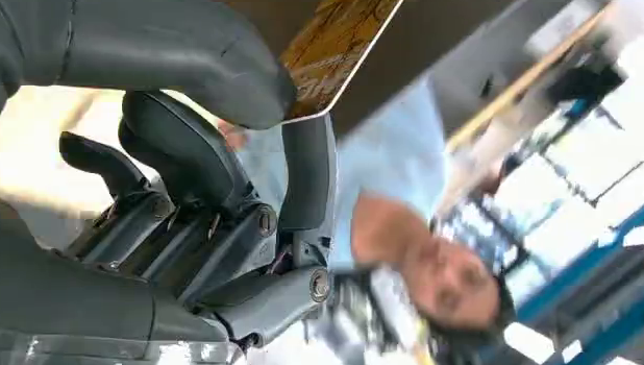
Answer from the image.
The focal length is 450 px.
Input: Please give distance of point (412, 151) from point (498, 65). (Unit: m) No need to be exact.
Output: 2.19 m.
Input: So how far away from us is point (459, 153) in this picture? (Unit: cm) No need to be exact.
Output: 306 cm.
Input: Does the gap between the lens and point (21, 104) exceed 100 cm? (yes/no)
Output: No.
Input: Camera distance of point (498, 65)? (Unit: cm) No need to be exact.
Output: 283 cm.
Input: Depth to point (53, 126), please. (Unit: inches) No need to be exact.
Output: 18 in.
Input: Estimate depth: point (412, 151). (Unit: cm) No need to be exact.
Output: 93 cm.
